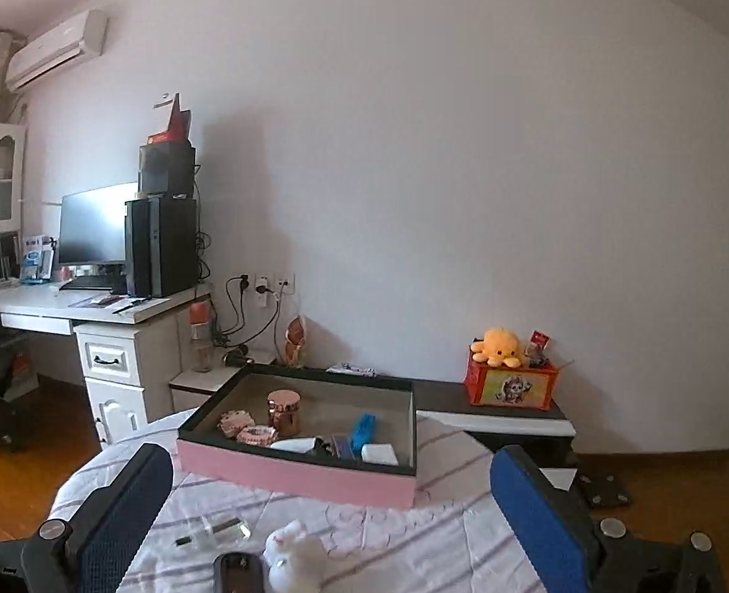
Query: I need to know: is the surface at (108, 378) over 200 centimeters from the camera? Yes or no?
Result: no
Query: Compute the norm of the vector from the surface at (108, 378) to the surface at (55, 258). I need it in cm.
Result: About 108.2 centimeters apart.
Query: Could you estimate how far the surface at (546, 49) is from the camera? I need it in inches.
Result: The camera is 49.3 inches from the surface at (546, 49).
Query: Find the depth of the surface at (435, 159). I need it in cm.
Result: 138.2 centimeters or so.
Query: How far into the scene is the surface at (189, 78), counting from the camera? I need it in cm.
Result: 140.3 centimeters, roughly.
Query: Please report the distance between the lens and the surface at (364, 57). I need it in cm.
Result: Around 133.7 centimeters.
